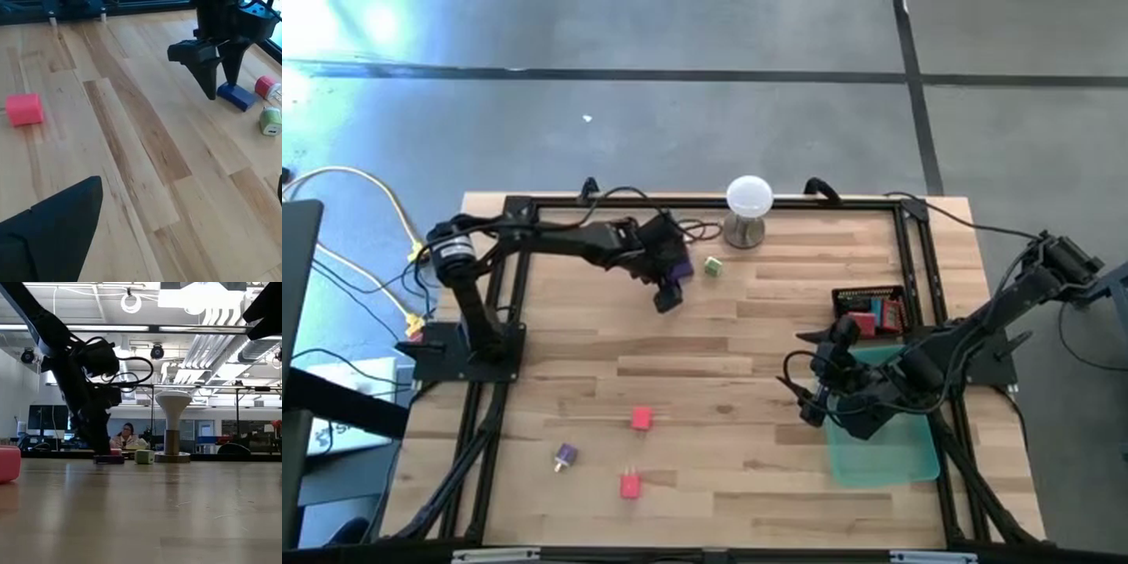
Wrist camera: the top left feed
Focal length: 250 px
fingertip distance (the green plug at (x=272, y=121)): 31.4 centimetres.
